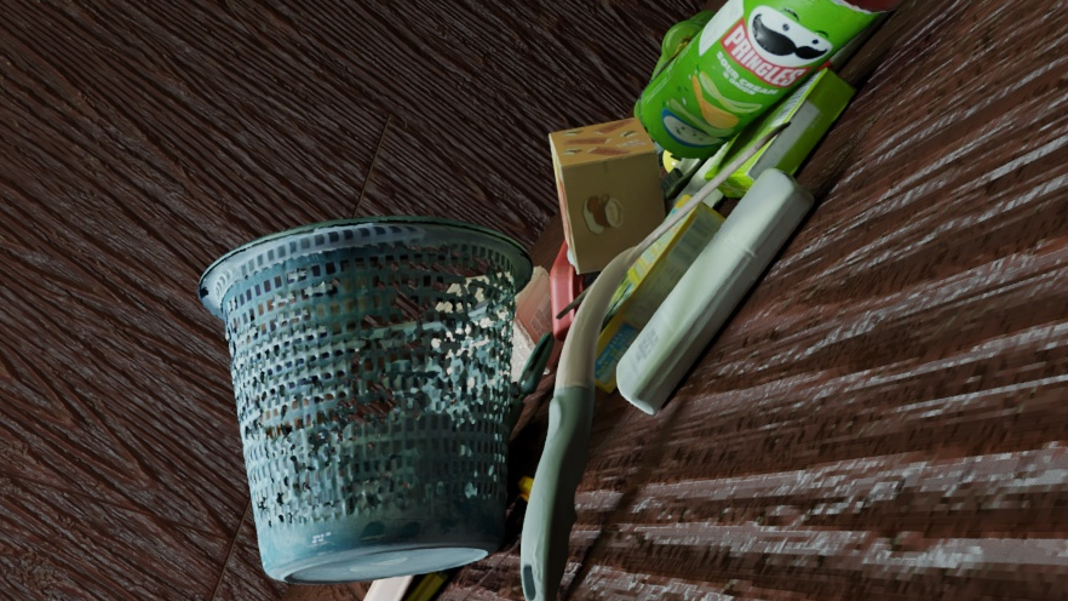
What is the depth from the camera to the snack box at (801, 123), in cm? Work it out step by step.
Opposite edges: (719, 191), (851, 85)
Real span across the line of sight ≈ 11.3 cm
Span in the image = √((851 − 719)² + (191 − 85)²) = 169 px
Focal length ≈ 1110 px
Distance from the camera = focal length × real span ÷ span in the image = 1110 × 11.3 ÷ 169 = 74.2 cm
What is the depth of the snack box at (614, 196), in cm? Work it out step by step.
Opposite edges: (576, 127), (600, 271)
Real span across the line of sight ≈ 11.8 cm
Span in the image = √((600 − 576)² + (271 − 127)²) = 146 px
Distance from the camera = focal length × real span ÷ span in the image = 1110 × 11.8 ÷ 146 = 89.7 cm
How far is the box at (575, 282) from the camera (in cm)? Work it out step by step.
Opposite edges: (662, 173), (550, 308)
Real span across the line of sight ≈ 16.0 cm
Span in the image = √((662 − 550)² + (308 − 173)²) = 175 px
Distance from the camera = focal length × real span ÷ span in the image = 1110 × 16.0 ÷ 175 = 101.5 cm
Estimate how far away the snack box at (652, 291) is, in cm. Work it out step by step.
Opposite edges: (710, 207), (595, 384)
Real span across the line of sight ≈ 14.6 cm
Span in the image = √((710 − 595)² + (384 − 207)²) = 211 px
Distance from the camera = focal length × real span ÷ span in the image = 1110 × 14.6 ÷ 211 = 76.8 cm
